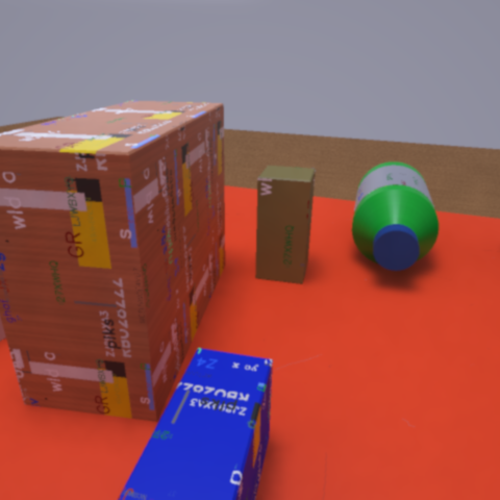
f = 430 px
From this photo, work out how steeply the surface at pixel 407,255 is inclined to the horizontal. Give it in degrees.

around 90°

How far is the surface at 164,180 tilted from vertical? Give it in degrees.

around 0°

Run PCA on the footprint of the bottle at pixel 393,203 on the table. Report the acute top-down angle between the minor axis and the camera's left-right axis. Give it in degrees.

around 15°

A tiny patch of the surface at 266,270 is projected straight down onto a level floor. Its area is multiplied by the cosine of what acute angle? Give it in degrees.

around 90°

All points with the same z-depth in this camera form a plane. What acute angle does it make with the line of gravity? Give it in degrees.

around 25°

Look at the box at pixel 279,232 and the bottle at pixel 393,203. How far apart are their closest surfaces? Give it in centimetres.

around 3.4 centimeters

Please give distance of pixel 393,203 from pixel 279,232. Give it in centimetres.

around 8.7 centimeters

